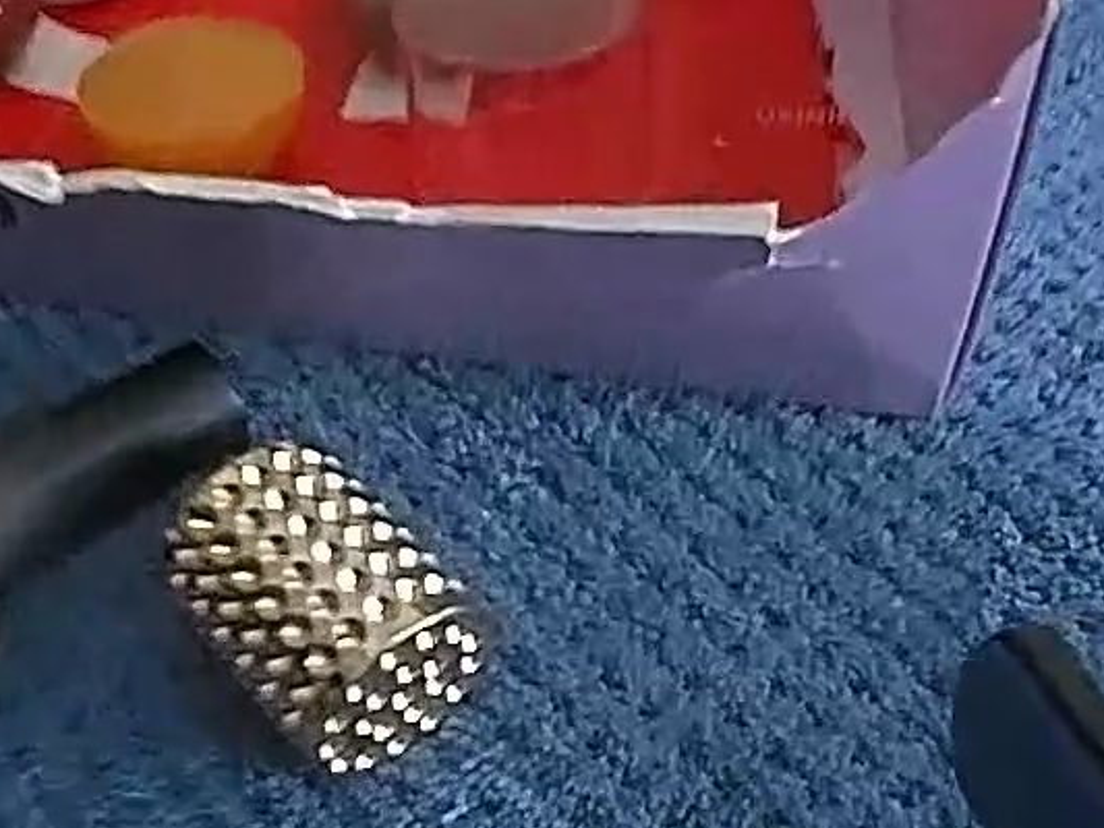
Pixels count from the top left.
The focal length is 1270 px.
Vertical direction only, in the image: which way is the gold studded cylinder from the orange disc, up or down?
Down
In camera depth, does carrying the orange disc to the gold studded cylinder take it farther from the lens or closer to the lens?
Closer
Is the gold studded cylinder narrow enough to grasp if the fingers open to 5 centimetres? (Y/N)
Y
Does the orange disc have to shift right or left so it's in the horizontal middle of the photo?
Right
